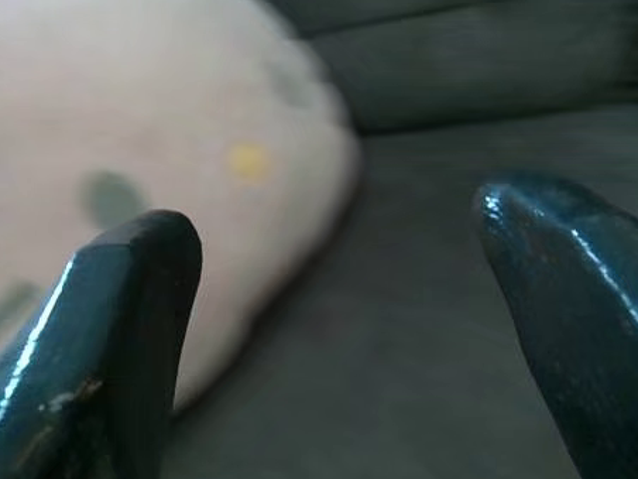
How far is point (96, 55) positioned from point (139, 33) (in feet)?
0.13

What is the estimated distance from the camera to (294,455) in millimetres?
347

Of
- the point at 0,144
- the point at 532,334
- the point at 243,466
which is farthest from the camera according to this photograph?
the point at 243,466

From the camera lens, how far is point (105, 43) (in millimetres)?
341

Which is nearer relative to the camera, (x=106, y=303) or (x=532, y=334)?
(x=106, y=303)

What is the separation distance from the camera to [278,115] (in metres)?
0.44

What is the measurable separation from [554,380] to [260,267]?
1.089 feet

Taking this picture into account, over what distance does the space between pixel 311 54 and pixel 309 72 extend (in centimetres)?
12.0

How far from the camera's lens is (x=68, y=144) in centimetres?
30.6

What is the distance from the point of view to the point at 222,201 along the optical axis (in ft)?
1.21

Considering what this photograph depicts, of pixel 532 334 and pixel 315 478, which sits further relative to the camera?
pixel 315 478

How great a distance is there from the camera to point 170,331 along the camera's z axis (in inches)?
3.11

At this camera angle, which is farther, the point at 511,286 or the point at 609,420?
the point at 511,286

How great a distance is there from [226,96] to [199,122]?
3.8cm

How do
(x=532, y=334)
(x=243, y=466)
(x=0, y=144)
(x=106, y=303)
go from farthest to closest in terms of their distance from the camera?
(x=243, y=466)
(x=0, y=144)
(x=532, y=334)
(x=106, y=303)

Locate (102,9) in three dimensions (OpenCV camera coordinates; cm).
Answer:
(-13.8, -14.6, 35.5)

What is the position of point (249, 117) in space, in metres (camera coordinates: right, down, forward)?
(-0.050, -0.086, 0.405)

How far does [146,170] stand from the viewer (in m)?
0.33

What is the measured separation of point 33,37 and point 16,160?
0.258ft

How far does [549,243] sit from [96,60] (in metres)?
0.32

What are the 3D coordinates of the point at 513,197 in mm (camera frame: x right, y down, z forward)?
(30, -7, 91)

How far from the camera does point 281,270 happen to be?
0.44 meters

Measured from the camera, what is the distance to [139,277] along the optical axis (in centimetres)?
6.7
